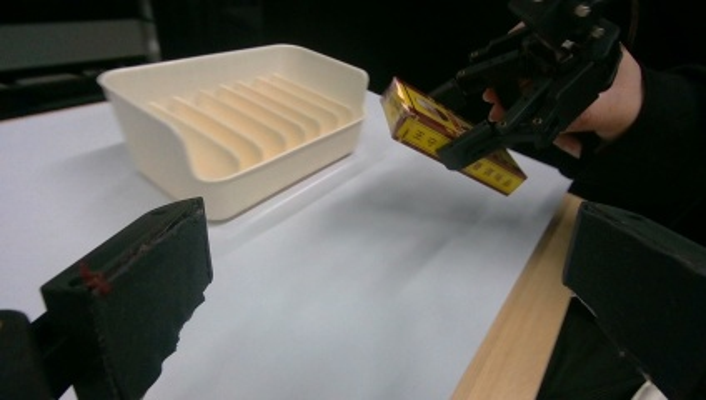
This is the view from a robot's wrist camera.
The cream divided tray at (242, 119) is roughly two hundred forty-one millimetres across.
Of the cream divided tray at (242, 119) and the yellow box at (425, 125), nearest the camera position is the yellow box.
